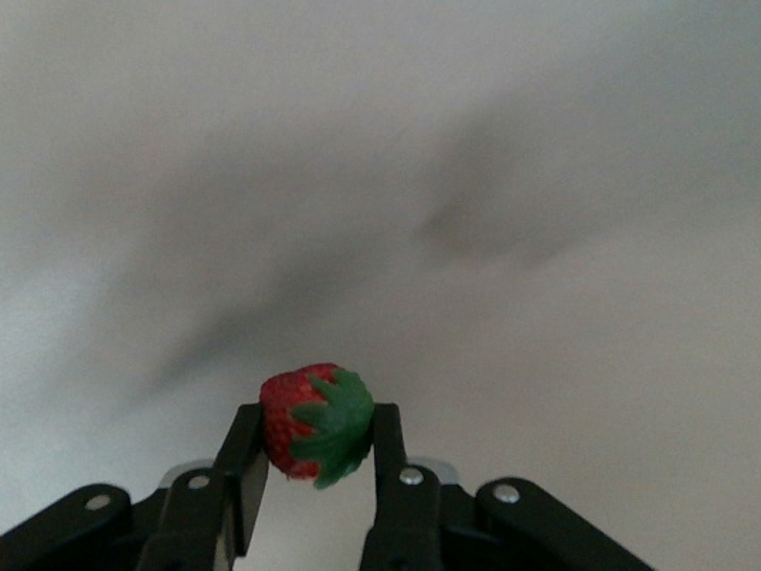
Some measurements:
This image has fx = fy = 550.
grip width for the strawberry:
0.028 m.
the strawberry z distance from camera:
0.143 m.
